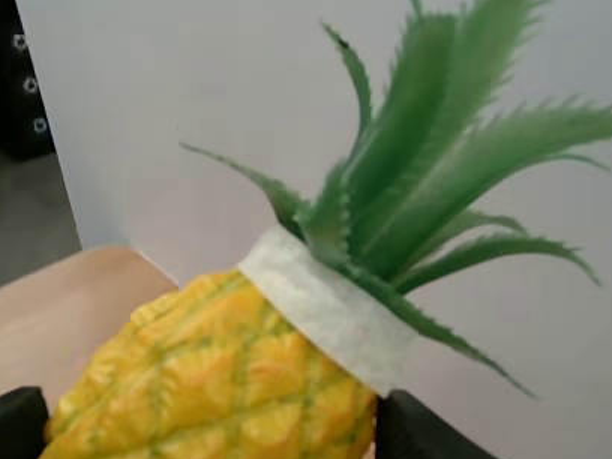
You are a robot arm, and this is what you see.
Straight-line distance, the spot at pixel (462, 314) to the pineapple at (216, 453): 0.279 metres.
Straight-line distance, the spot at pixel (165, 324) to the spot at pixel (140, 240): 0.566 metres.
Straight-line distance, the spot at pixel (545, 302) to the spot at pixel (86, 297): 0.447 metres.
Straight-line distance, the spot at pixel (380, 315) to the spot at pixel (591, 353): 0.236 metres.
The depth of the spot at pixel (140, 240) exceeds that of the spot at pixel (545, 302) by 0.342 metres.
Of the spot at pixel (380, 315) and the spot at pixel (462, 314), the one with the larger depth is the spot at pixel (462, 314).
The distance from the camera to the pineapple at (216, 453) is 0.087 metres.
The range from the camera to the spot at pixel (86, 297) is 0.581 metres.
